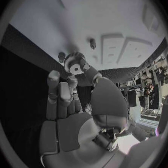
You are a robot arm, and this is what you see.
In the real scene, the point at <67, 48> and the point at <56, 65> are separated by 113 mm, point to point.
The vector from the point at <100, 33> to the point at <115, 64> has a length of 151 mm.
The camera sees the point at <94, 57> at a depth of 162 mm.
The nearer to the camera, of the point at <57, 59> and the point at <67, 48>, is the point at <67, 48>.
